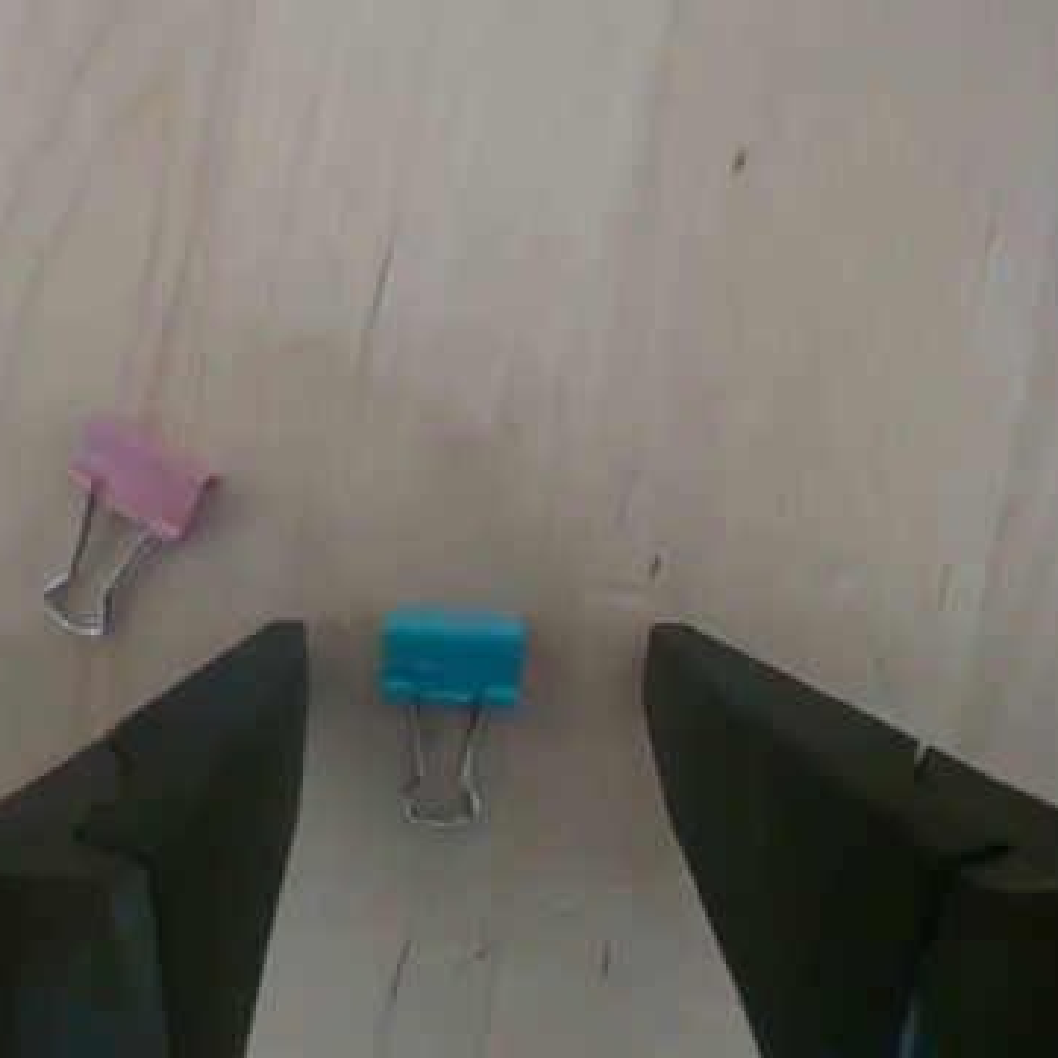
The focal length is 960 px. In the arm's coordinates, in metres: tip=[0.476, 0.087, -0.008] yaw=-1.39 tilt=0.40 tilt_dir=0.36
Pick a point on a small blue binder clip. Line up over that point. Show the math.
Small blue binder clip: pixel (451, 648)
Going straight down, the gripper lands at: (484, 691)
Error right in the picture: about -0.004 m
Error up in the picture: about 0.006 m
Picture right, in the arm's axes = (cos(yaw), sin(yaw)) = (cos(-1.39), sin(-1.39)) = (0.180, -0.984)
Picture up, in the arm's axes = (-sin(yaw), cos(yaw)) = (0.984, 0.180)
Move = error right * picture right + error up * picture up = -0.004 * (0.180, -0.984) + 0.006 * (0.984, 0.180) = (0.005, 0.005) m
New position = tip + move = (0.476, 0.087) + (0.005, 0.005) = (0.481, 0.092) m
Length of the move = sqrt(0.005^2 + 0.005^2) = 0.007 m
Already lined up (within 0.02 m)? 0.007 < 0.02, so yes
